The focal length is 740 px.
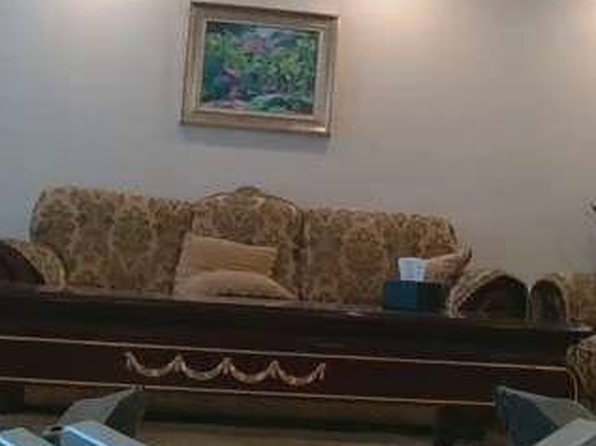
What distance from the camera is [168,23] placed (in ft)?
12.81

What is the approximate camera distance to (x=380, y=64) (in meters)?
4.00

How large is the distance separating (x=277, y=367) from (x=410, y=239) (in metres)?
2.02

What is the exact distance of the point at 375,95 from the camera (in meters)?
3.98

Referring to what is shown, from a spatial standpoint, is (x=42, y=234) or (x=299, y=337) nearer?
(x=299, y=337)

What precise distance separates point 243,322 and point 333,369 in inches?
9.21

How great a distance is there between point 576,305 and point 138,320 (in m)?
1.69

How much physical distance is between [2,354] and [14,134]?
7.939 ft

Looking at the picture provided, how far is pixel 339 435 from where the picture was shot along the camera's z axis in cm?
278.4

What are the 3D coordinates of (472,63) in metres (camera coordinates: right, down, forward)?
(0.952, -0.872, 4.049)

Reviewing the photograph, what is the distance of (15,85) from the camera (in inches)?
149.29

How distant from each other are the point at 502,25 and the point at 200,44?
1.66 meters

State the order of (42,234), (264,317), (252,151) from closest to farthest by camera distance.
(264,317)
(42,234)
(252,151)

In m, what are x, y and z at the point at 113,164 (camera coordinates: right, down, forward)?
(-0.954, -0.300, 3.803)

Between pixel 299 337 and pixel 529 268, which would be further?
pixel 529 268

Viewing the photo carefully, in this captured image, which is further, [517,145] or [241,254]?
[517,145]

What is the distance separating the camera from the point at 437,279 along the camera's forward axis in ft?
9.95

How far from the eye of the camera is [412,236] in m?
3.59

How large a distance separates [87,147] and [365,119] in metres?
1.47

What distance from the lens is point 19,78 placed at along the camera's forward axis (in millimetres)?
3798

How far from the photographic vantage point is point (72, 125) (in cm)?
380.1

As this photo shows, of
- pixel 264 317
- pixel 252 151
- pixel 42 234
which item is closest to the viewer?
pixel 264 317

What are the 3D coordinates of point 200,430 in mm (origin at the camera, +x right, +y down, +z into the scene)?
(-364, 770, 2723)
